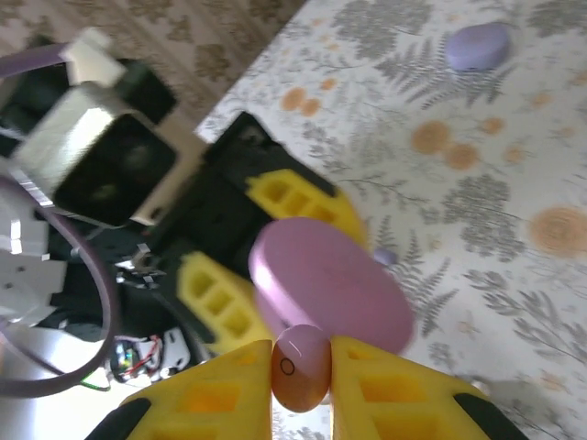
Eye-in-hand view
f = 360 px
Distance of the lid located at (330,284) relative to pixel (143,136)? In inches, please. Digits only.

3.2

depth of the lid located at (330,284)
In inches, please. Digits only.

4.5

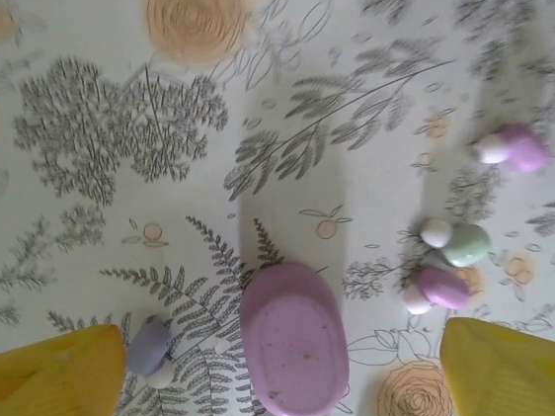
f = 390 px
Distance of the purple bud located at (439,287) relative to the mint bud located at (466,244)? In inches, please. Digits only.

0.8

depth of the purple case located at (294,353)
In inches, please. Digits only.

5.6

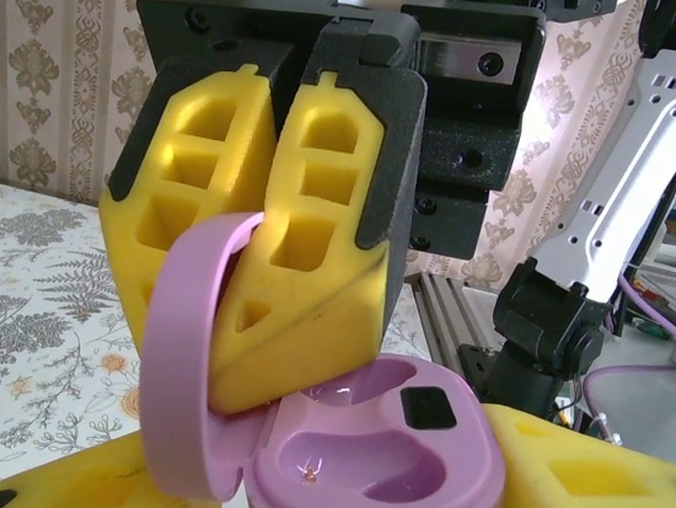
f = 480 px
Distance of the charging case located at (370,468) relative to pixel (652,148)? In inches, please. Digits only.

15.2

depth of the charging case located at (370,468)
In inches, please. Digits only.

2.8

